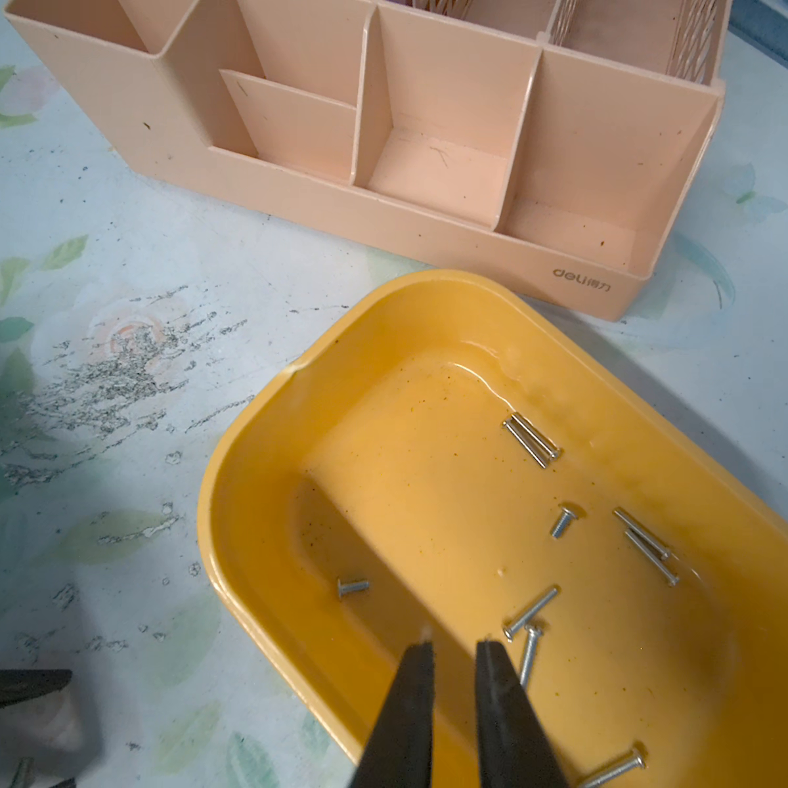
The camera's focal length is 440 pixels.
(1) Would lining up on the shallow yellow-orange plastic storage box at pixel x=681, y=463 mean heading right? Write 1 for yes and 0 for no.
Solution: 1
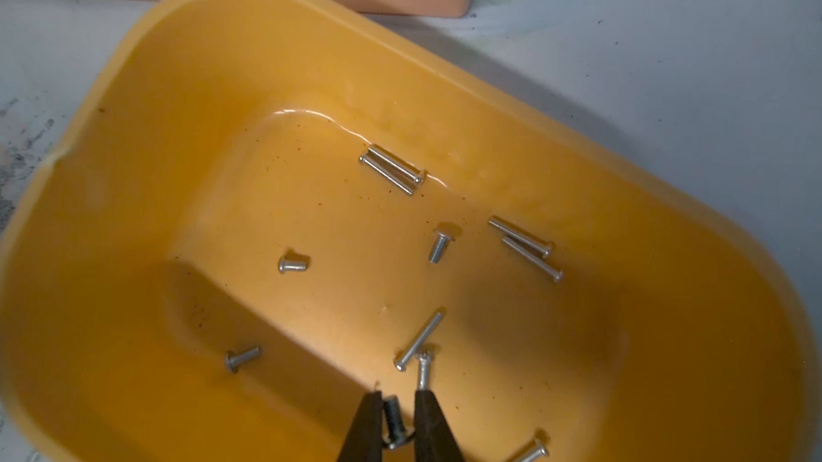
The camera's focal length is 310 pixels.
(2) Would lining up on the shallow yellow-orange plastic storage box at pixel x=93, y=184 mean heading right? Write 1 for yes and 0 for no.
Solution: 0
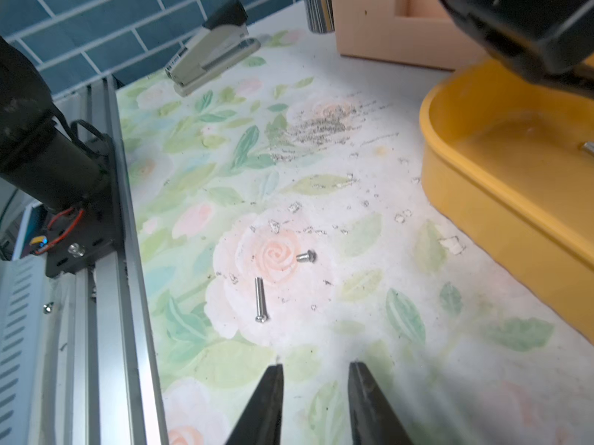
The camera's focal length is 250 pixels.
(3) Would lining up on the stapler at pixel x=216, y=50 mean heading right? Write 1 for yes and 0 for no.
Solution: 0
